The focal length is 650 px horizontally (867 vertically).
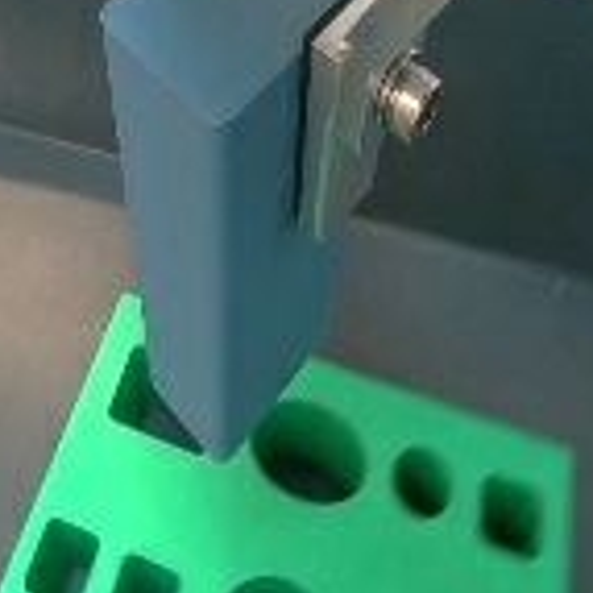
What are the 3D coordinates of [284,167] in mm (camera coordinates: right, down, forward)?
(-3, -20, 132)

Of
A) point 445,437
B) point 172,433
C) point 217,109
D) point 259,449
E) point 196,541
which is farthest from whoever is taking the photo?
point 172,433

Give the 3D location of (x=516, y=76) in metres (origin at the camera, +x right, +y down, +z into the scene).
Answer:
(0.118, -0.089, 0.359)

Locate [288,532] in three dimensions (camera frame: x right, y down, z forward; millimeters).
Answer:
(-4, 78, 288)

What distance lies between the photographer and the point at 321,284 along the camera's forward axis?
0.585 feet

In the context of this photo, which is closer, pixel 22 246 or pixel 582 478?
pixel 582 478

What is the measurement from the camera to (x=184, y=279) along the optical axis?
5.66 inches

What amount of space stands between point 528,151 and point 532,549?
168 millimetres

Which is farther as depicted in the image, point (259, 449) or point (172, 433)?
point (172, 433)

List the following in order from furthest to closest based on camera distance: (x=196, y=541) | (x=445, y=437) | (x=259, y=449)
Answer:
(x=259, y=449) > (x=445, y=437) > (x=196, y=541)

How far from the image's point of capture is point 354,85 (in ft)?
0.38

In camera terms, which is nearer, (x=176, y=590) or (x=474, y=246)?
(x=176, y=590)

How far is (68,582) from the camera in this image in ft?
1.04

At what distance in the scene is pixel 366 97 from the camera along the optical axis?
0.12m

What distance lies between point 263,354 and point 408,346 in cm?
23.4

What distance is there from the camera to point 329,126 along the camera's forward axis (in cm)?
12.2

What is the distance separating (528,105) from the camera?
1.200ft

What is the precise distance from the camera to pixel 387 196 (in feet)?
1.38

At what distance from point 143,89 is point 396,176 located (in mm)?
308

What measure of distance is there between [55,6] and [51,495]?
0.24 metres

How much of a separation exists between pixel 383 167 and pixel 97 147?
0.667 feet

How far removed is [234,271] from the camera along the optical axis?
136mm

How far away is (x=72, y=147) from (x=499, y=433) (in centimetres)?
32.1
